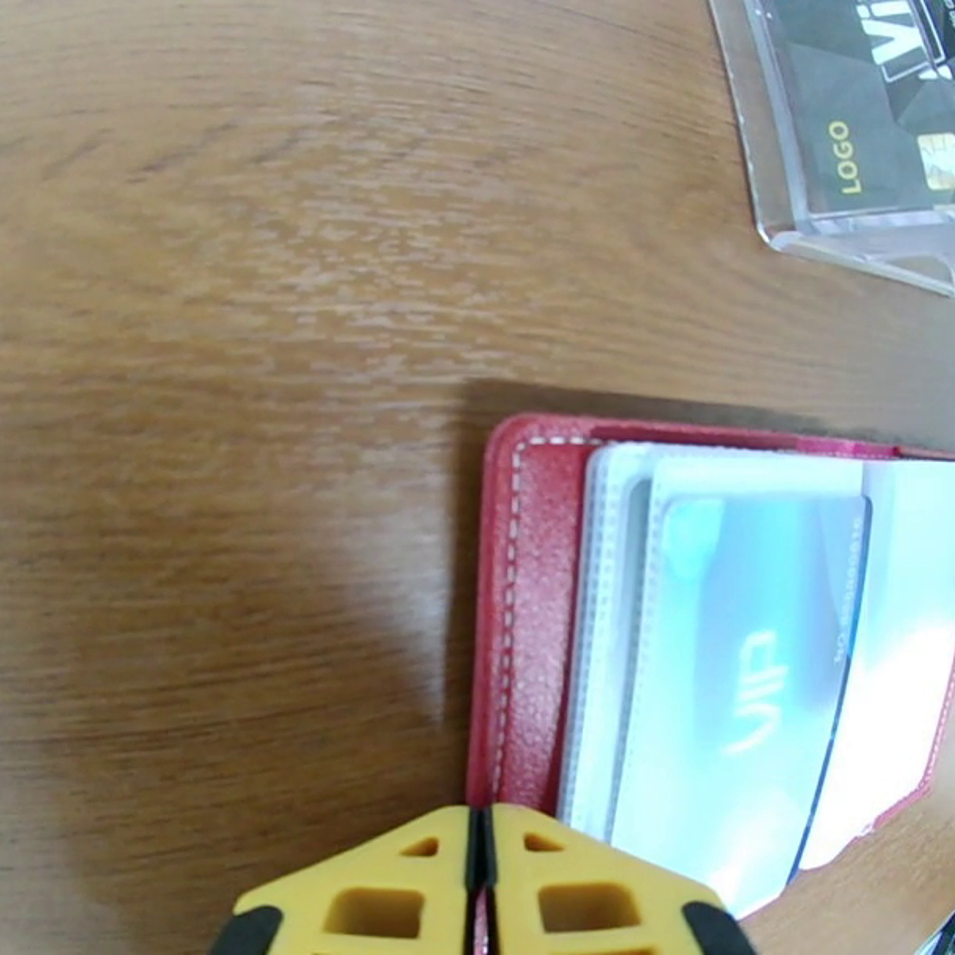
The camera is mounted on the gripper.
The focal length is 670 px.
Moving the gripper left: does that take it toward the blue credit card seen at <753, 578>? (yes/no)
no
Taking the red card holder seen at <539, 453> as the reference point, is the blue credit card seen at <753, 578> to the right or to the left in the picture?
right
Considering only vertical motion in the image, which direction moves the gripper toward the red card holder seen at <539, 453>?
up
